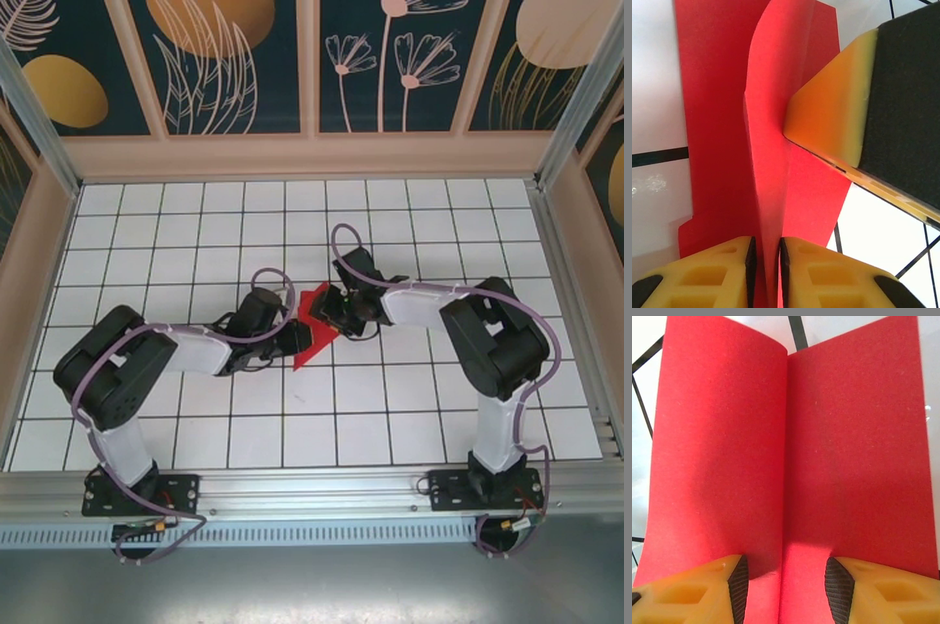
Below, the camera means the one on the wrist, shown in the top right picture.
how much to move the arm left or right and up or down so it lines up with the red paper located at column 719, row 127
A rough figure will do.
Left 0.02 m / up 0.04 m.

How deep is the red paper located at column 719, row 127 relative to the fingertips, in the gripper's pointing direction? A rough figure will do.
0.02 m.

